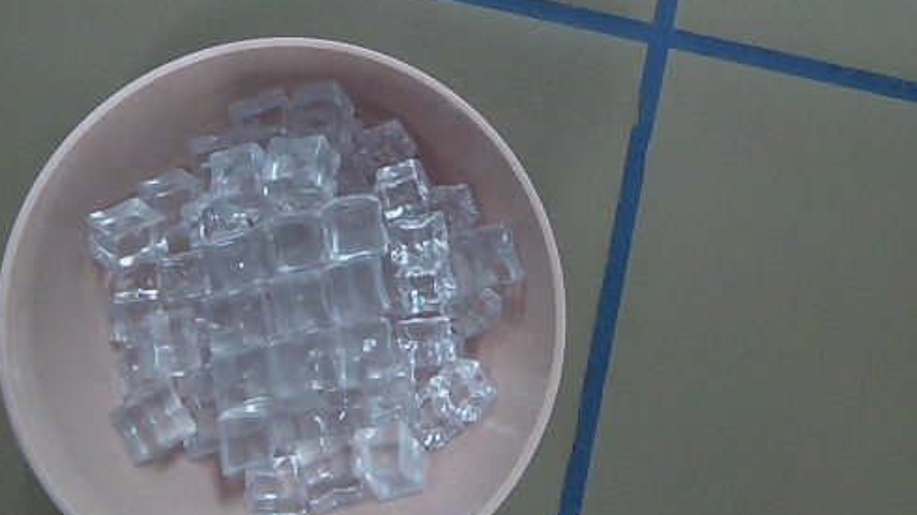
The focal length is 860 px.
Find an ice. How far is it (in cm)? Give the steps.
Position in the image: (152, 420)
Endpoints: (121, 438), (182, 405)
Span in the image = sqrt((182 - 121)**2 + (438 - 405)**2) = 69 px
Real span ~ 2.7 cm
Distance = focal length * real span / span in the image = 860 * 2.7 / 69 = 33.7 cm
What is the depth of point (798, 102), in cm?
42.1
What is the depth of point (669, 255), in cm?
41.3
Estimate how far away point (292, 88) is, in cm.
35.1
